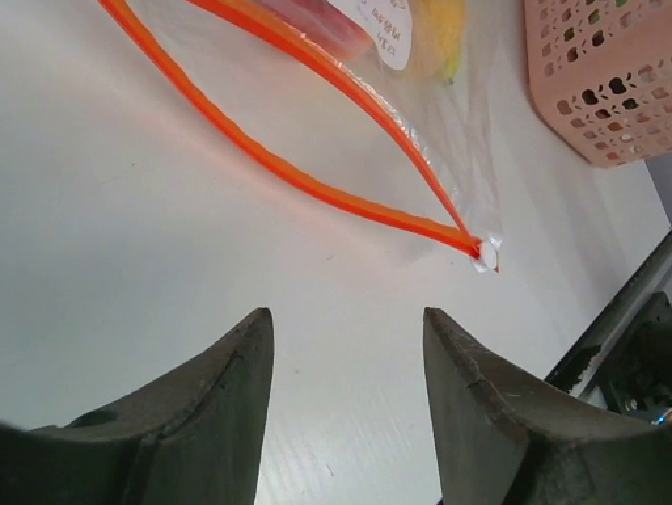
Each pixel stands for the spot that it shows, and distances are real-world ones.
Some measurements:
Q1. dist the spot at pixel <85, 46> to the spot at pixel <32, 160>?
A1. 5.6cm

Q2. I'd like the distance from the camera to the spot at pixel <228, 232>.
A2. 22.7cm

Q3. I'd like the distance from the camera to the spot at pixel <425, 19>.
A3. 28.9cm

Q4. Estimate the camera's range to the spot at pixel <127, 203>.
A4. 20.2cm

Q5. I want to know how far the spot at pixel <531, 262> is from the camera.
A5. 38.9cm

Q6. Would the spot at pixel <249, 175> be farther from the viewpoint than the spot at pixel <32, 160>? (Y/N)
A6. Y

